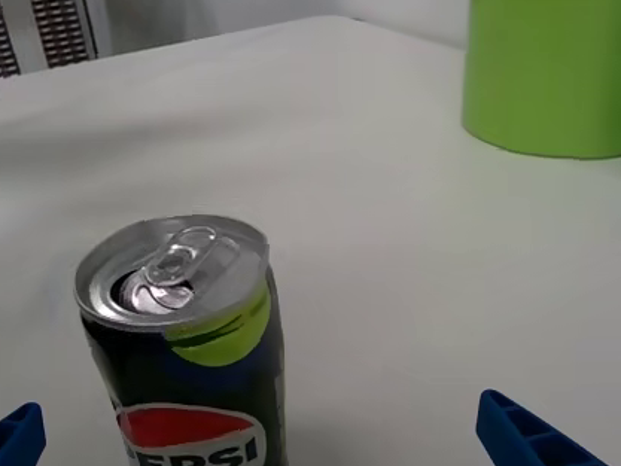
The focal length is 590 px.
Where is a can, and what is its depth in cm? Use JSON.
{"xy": [188, 341], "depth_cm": 13.3}
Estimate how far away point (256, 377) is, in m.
0.147
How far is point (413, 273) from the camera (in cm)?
31.5
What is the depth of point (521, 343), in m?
0.261
